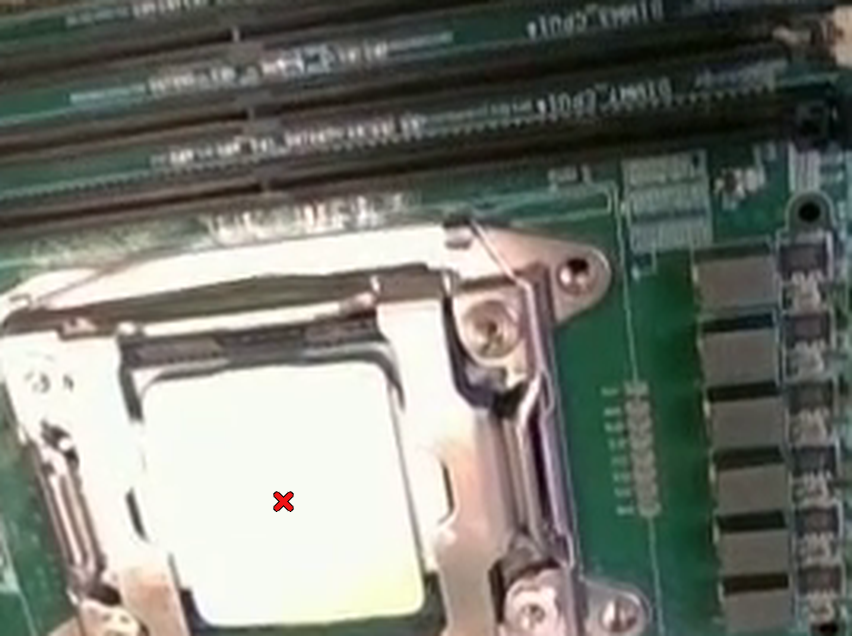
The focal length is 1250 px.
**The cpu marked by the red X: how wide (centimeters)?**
The cpu marked by the red X: about 4.3 centimetres.

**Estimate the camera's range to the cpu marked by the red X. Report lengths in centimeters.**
The depth is 19.0 centimetres.

